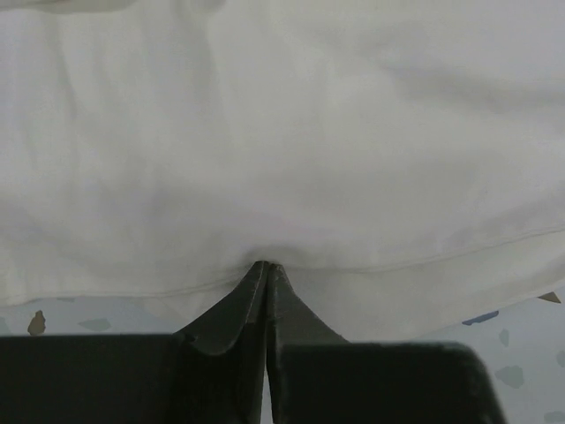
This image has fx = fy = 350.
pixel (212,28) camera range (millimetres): 144
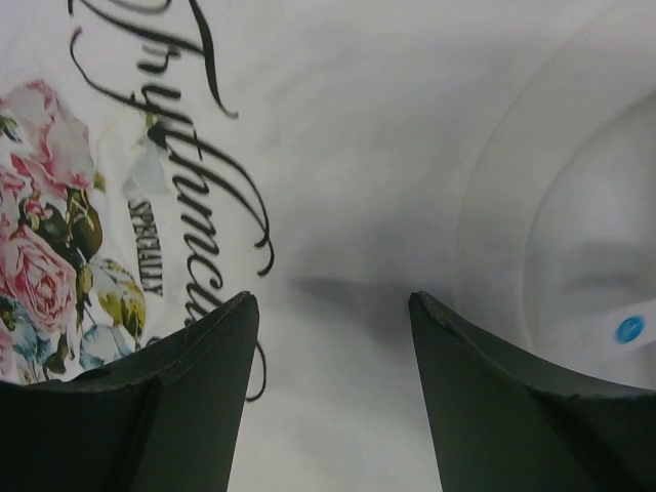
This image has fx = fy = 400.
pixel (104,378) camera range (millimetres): 69
